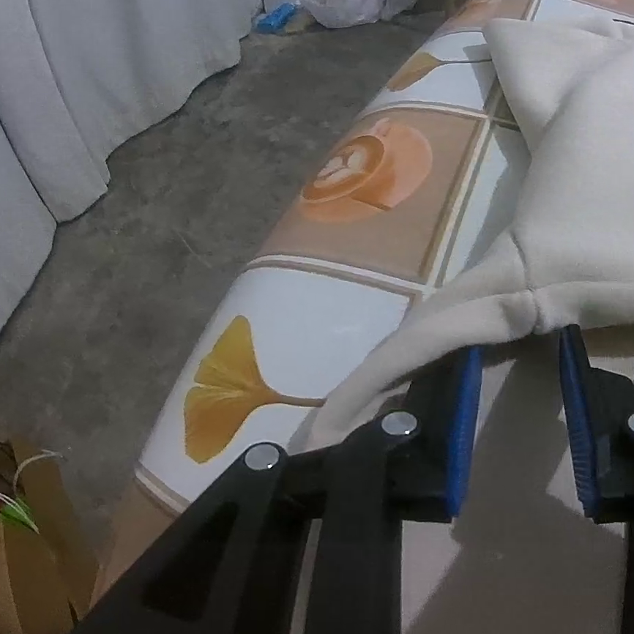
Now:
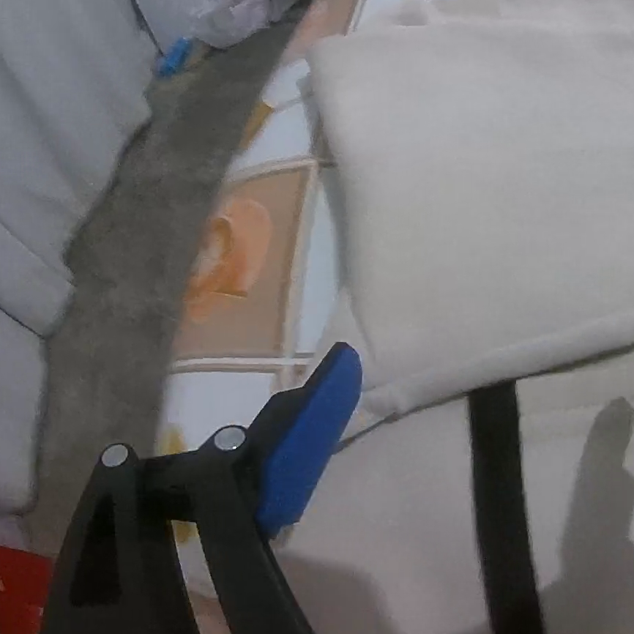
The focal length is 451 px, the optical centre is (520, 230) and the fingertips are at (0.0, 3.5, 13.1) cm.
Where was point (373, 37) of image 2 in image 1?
[557, 32]
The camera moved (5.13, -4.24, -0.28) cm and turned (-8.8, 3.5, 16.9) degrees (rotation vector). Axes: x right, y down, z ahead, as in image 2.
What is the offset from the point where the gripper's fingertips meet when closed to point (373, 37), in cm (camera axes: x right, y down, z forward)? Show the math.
Same point in image 1: (557, 32)
Lens distortion: noticeable, but triangulation still works here
Corrected for the turn = (557, 32) rotated by (8.8, -3.5, -16.9) degrees = (457, -55)
Parallax in y = -55 - 37 = -92 px
Pixels from centre = -55 - 230 = -285 px
Depth = (focal length * move down - pixels from centre * move ahead) / parallax = (451 * (-4.24) - (-285) * (-0.28)) / (-92) = (-1912.24 - 79.8) / (-92) = -1992.04 / (-92) = 21.7 cm
Right of the camera: about -7.9 cm
Down from the camera: about -10.3 cm
Offset = (right, down, depth) - fingertips = (-7.9, -10.3, 21.7) - (0.0, 3.5, 13.1) = (-7.9, -13.8, 8.6) cm
Between the fingers? no
